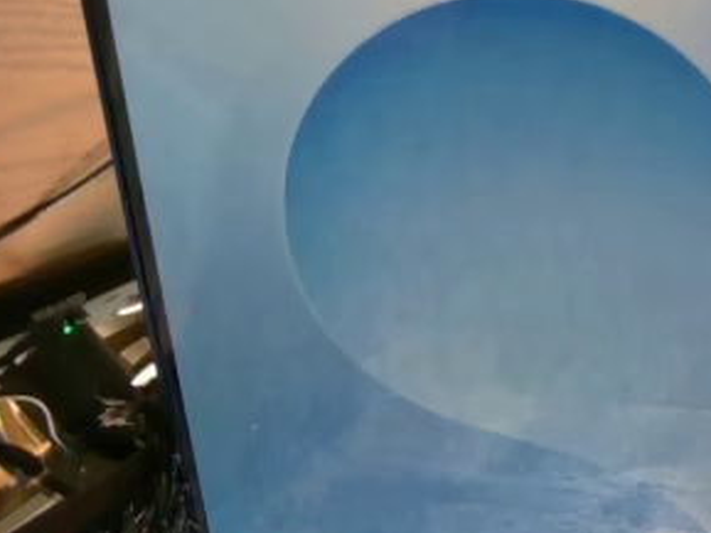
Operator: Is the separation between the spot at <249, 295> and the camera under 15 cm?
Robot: yes
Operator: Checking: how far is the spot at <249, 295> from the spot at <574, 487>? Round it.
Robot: Around 4 cm, point to point.
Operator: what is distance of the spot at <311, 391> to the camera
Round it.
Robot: Approximately 9 cm.
